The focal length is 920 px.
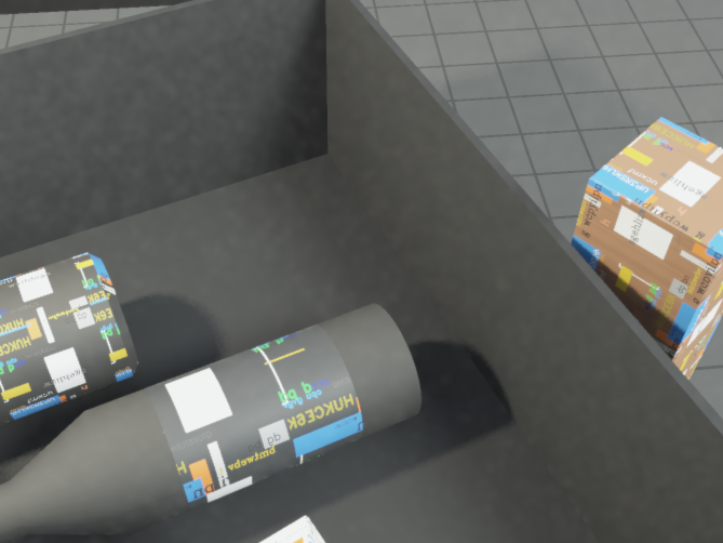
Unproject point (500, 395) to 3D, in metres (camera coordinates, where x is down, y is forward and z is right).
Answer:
(0.082, 0.605, 0.092)

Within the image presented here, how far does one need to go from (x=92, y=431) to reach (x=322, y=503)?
0.482 feet

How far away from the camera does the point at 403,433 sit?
0.591m

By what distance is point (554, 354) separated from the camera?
1.699 feet

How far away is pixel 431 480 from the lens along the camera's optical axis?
569mm

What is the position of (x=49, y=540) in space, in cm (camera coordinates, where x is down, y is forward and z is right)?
(15.9, 53.8, -18.5)

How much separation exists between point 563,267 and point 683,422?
99 millimetres

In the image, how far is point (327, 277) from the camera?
0.678 metres

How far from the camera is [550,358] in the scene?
1.720 feet

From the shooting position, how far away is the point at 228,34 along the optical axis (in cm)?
64.1

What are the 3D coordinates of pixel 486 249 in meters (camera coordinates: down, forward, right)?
(-0.013, 0.553, 0.075)

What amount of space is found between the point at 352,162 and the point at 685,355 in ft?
1.016

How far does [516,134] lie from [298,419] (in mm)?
375

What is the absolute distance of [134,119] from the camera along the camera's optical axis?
65.4cm

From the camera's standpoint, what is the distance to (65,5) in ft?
5.680

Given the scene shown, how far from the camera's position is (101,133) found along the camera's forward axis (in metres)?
0.649

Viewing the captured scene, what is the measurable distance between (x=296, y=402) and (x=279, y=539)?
0.163 meters
